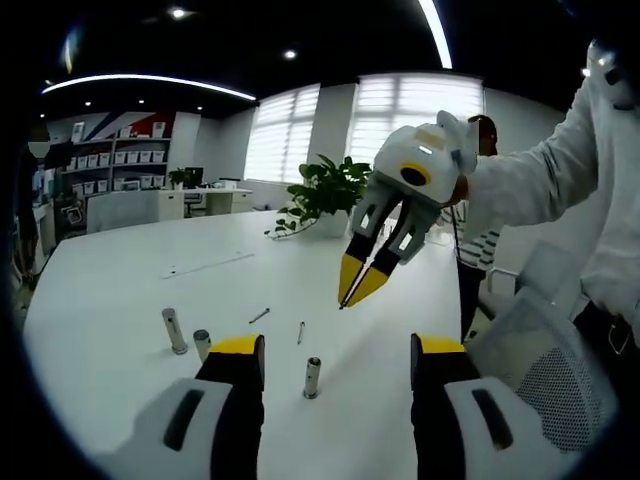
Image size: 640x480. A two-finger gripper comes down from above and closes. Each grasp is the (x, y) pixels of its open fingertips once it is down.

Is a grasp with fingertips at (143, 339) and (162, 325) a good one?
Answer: No

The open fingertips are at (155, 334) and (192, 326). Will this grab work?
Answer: Yes

